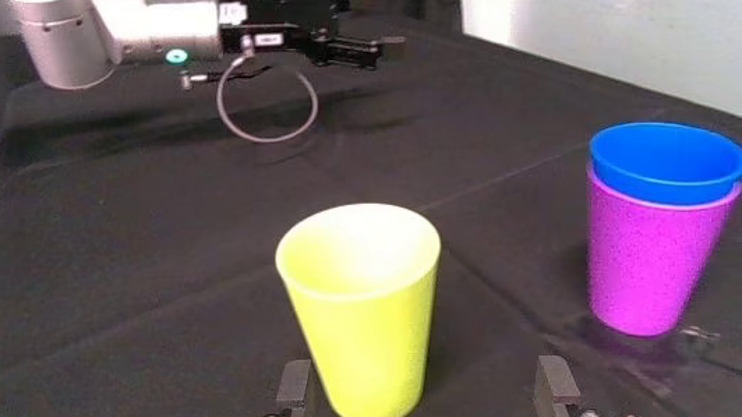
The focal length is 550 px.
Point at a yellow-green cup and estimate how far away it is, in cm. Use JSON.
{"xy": [359, 262], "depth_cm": 24.4}
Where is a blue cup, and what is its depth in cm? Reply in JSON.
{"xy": [661, 163], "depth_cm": 27.5}
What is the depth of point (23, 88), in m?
0.700
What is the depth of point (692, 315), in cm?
28.3
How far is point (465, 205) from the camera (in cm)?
39.2
